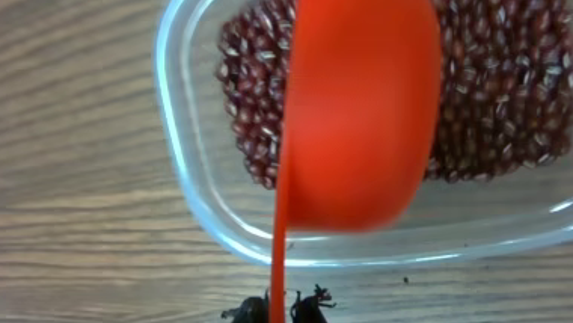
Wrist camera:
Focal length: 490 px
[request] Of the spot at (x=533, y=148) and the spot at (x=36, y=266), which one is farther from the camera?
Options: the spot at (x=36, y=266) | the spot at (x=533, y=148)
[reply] the spot at (x=36, y=266)
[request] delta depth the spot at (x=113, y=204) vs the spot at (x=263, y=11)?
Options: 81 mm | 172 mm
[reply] 81 mm
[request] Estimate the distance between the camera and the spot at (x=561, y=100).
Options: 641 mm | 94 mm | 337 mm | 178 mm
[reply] 178 mm
